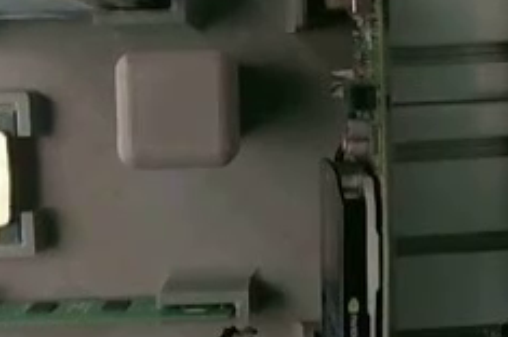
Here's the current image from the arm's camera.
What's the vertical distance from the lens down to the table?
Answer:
0.354 metres
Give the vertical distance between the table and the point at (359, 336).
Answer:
0.080 metres
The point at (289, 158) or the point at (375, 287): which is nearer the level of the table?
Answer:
the point at (289, 158)
